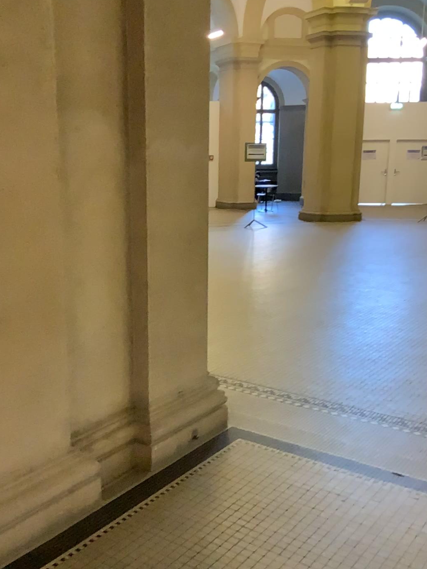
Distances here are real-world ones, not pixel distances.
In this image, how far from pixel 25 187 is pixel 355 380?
289 cm

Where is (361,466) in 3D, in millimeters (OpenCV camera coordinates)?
(752, 929, 3370)

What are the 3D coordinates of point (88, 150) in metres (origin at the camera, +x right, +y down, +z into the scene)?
(-0.55, -0.59, 2.90)

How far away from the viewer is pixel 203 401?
3702 mm

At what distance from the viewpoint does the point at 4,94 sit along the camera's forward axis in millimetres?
2413

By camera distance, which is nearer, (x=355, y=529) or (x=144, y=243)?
(x=355, y=529)

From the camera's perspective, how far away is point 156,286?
3.32m

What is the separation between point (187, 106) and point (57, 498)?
1.98 meters

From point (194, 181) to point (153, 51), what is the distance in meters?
0.69

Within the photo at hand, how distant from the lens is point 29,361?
8.77 ft

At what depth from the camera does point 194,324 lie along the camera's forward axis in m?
3.67

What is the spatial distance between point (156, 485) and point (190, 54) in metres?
2.14

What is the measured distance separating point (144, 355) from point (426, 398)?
204 centimetres

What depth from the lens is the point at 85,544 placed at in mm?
2660

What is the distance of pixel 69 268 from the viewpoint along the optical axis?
284cm

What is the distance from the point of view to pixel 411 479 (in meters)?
3.24

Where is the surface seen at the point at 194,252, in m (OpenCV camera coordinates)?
(-0.11, -0.17, 3.57)

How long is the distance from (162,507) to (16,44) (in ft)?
6.66

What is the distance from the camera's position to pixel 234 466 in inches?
132
